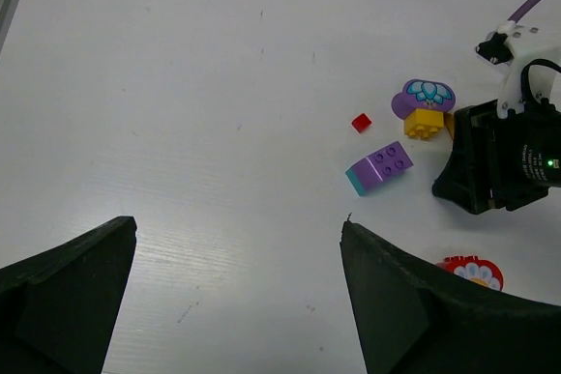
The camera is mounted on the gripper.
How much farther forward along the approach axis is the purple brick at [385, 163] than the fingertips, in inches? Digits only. 7.5
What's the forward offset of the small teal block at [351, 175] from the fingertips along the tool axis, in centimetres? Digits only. 19.5
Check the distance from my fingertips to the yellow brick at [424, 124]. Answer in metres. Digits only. 0.348
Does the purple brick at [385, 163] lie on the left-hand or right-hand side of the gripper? right
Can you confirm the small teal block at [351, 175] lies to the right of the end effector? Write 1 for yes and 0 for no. 1
